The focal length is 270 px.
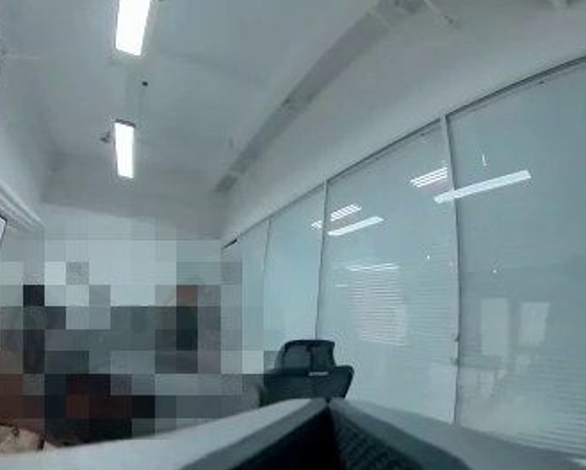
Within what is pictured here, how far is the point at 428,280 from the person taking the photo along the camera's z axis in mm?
1240

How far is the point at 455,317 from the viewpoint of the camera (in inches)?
41.73

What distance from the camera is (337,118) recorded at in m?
2.29

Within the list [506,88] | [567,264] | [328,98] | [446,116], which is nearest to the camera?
[567,264]

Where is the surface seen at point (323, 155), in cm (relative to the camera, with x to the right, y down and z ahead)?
(25.4, -70.6, 236.0)

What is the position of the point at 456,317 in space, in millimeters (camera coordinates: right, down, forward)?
(753, 376, 1053)

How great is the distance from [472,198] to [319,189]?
1.37 m

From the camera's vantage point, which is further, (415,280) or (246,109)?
(246,109)

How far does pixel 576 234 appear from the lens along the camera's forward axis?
667 millimetres

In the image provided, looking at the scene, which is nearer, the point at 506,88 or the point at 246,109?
the point at 506,88

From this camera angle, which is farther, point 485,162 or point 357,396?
point 357,396

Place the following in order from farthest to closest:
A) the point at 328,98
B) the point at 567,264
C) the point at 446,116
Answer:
the point at 328,98 > the point at 446,116 > the point at 567,264

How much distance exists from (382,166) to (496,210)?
2.840ft

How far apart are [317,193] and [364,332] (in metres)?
1.27

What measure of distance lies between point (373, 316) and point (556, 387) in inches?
40.96

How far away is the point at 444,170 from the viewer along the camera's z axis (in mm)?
1282

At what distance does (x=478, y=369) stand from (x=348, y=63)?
257.5cm

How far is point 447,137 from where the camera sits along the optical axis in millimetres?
1283

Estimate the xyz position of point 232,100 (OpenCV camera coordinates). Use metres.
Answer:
(-0.674, -1.439, 2.823)

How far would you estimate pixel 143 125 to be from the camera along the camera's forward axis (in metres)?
3.04

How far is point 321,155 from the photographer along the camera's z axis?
2.38 m

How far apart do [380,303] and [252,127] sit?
2.47 meters

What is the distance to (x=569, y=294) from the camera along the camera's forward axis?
650mm
